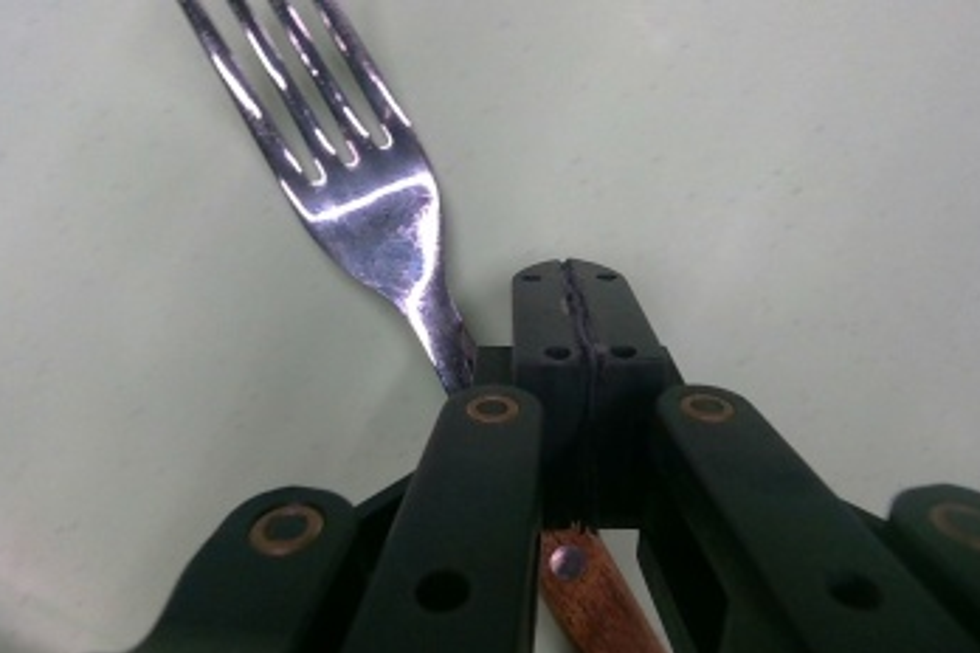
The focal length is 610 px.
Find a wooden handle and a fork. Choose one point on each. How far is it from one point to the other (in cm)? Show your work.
Wooden handle: at (584, 589), depth ~ 9.5 cm
Fork: at (361, 187), depth ~ 10.7 cm
Gap across the image ~ 7.6 cm
Depth gap = 10.7 - 9.5 = 1.2 cm
Straight-line distance = sqrt(gap across the image**2 + depth gap**2) = sqrt(7.6**2 + 1.2**2) = 7.7 cm
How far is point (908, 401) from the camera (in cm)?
11.7
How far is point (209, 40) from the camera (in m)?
0.103
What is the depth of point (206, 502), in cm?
10.7
